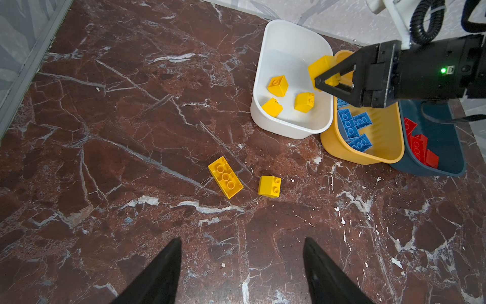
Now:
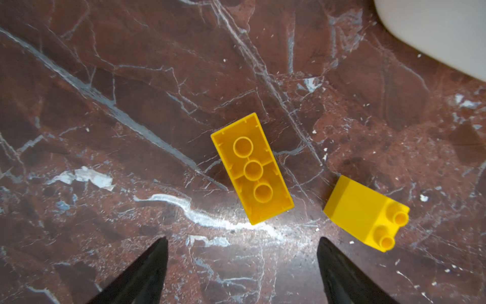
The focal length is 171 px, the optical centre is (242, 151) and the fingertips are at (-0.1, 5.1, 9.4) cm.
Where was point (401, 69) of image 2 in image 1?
[269, 137]
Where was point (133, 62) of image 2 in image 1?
[170, 146]
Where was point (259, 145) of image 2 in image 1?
[226, 167]
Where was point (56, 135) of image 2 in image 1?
[129, 182]
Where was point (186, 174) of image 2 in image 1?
[195, 189]
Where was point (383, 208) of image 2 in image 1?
[272, 180]
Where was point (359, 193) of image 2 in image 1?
[265, 178]
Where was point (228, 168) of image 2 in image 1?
[216, 178]
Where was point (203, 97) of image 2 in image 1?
[200, 155]
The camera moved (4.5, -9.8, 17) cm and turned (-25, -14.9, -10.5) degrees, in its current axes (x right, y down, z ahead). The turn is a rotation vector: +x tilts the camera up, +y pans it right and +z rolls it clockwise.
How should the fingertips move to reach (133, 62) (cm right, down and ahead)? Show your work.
Same point in image 1: (170, 146)
Lens distortion: small
Corrected for the turn = (170, 146) rotated by (25, 14.9, 10.5) degrees = (222, 58)
Parallax in x = 222 - 133 = 89 px
Pixels from centre = 222 - 242 = -20 px
Depth = (focal length * move right - pixels from centre * move ahead) / parallax = (171 * 4.5 - (-20) * 17) / 89 = (769.5 - (-340)) / 89 = 1109.5 / 89 = 12.5 cm
Right of the camera ~ -7.9 cm
Down from the camera ~ -6.1 cm
From the fingertips = (right, down, depth) - fingertips = (-7.9, -6.1, 12.5) - (-0.1, 5.1, 9.4) = (-7.8, -11.2, 3.1) cm
Would closing now pinch that exact spot? no
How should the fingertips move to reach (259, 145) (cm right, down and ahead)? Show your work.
Same point in image 1: (226, 167)
Lens distortion: small, but non-square pixels can throw off triangulation
Estimated depth ~ 11.1 cm
Right of the camera = (x - centre x) * depth / focal length = (259 - 242) * 11.1 / 171 = 1.1 cm
Down from the camera = (y - centre y) * depth / focal length = (145 - 151) * 11.1 / 171 = -0.4 cm
From the fingertips = (right, down, depth) - fingertips = (1.1, -0.4, 11.1) - (-0.1, 5.1, 9.4) = (1.2, -5.5, 1.7) cm
Would closing now pinch that exact spot? no
